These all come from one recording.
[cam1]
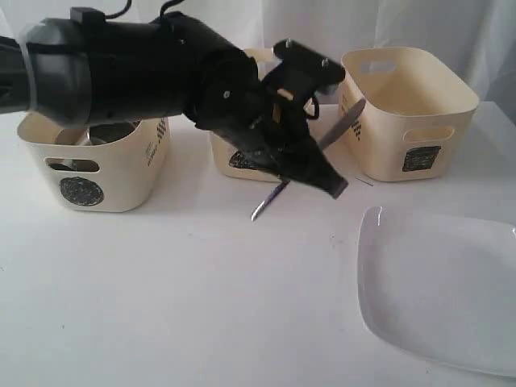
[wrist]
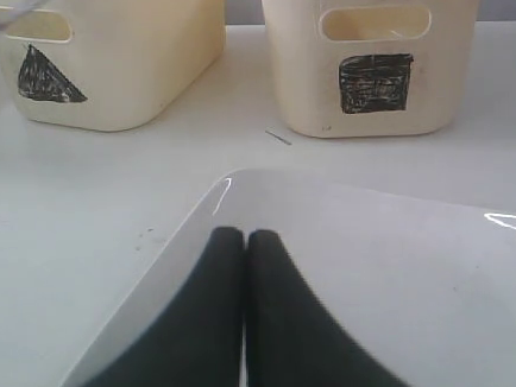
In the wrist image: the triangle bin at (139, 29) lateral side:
left
